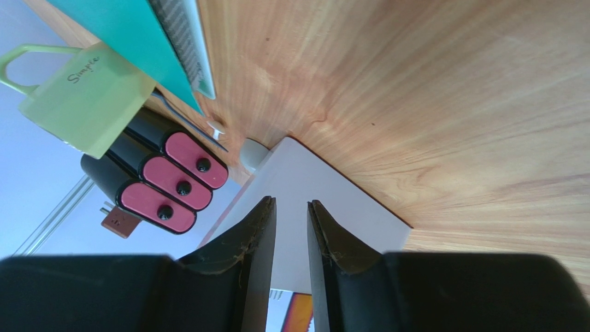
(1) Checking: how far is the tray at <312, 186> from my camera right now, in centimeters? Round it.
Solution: 25
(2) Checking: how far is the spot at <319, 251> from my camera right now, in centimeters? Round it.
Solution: 8
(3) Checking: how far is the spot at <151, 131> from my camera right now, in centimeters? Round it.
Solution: 57
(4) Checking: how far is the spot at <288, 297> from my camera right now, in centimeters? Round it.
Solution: 23
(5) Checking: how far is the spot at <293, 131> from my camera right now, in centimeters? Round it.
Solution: 24
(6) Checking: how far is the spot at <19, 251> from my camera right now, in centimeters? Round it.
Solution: 83
